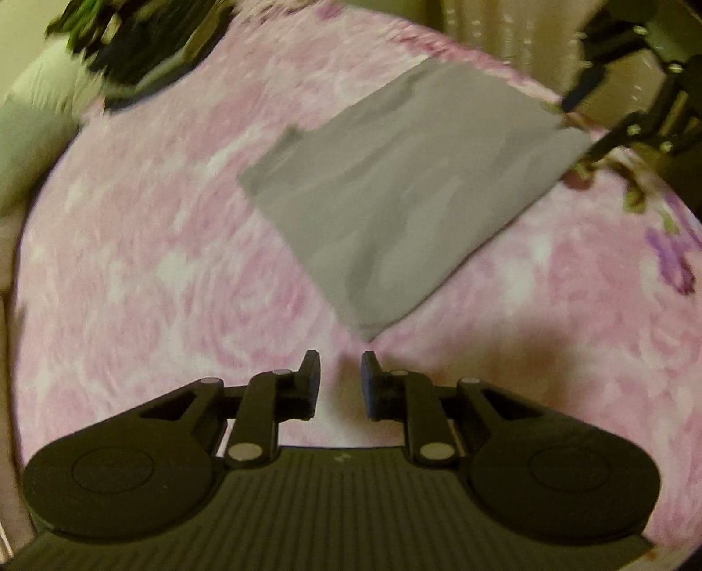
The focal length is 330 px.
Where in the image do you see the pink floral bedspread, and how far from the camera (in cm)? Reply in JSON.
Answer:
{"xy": [145, 272], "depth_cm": 30.6}

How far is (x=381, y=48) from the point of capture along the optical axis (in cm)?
33.5

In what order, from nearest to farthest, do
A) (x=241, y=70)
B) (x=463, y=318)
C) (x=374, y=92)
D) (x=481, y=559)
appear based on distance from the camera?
(x=481, y=559)
(x=463, y=318)
(x=374, y=92)
(x=241, y=70)

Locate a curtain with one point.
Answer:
(504,30)

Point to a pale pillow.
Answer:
[30,145]

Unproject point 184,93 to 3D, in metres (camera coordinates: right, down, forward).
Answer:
(-0.283, -0.347, 0.442)

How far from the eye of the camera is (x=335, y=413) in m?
0.21

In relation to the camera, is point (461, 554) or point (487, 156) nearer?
point (461, 554)

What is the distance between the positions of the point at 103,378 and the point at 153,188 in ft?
0.80

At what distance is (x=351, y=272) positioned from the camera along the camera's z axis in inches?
8.85

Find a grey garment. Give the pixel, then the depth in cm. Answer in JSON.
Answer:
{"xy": [408, 193], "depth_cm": 22.6}

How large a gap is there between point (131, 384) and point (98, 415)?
0.07 metres

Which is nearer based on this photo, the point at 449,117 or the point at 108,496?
the point at 108,496

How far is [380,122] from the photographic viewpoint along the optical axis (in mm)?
258

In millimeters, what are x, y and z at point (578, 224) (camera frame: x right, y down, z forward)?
(170, -50, 192)

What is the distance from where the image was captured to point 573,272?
0.612 feet

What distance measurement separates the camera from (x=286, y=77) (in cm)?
35.8

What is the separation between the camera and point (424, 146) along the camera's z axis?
9.32 inches

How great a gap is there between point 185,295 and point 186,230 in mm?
74

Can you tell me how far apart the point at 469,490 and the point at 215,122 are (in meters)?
0.45

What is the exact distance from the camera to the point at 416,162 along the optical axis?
233 millimetres
